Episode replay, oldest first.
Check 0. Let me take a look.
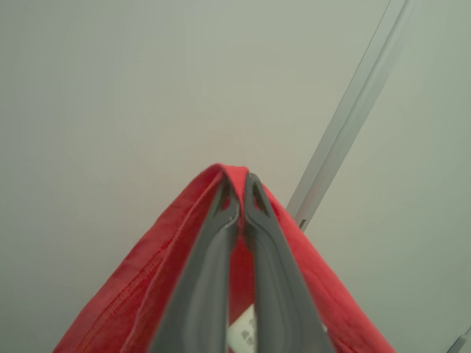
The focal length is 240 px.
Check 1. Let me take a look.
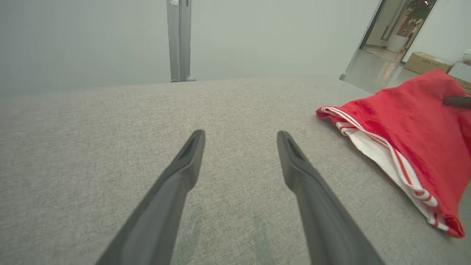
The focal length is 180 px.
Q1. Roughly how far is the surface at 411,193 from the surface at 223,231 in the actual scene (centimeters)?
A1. Somewhere around 20.2 cm.

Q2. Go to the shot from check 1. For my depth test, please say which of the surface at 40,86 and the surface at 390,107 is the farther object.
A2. Farther: the surface at 40,86

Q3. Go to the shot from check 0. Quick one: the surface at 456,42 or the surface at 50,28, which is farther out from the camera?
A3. The surface at 456,42, by depth.

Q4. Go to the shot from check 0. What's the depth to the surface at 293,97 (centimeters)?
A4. Depth: 36.2 cm.

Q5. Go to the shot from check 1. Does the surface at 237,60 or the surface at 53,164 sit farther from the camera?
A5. The surface at 237,60 is the more distant one.

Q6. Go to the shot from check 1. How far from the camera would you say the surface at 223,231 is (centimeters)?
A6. Maybe 12.9 cm.

